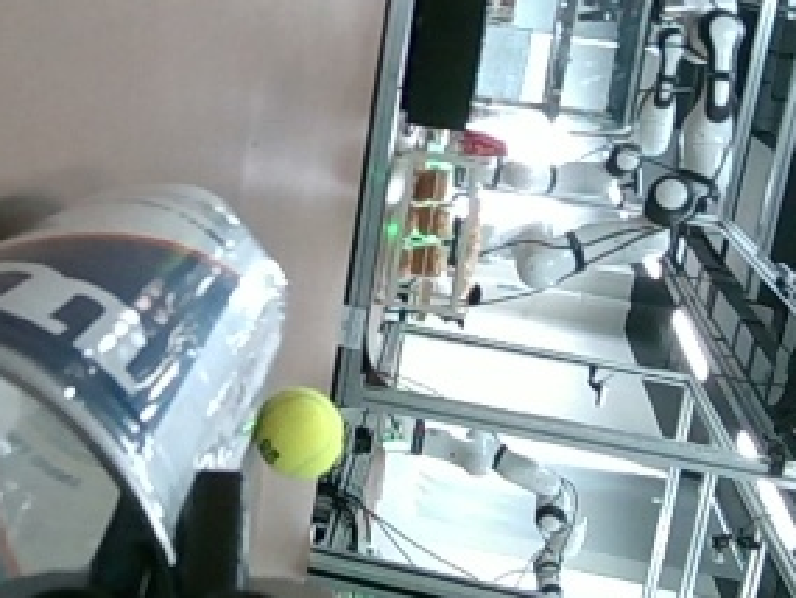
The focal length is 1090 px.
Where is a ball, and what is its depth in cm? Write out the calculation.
Pixel: (300, 431)
Opposite edges: (280, 472), (319, 394)
Span in pixels = √((319 - 280)² + (472 - 394)²) = 87 px
Real span ≈ 6.5 cm
Distance = focal length · real span / span in pixels = 1090 · 6.5 / 87 = 81.4 cm
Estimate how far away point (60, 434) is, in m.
0.220
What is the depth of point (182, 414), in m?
0.159
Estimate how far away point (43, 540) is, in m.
0.210
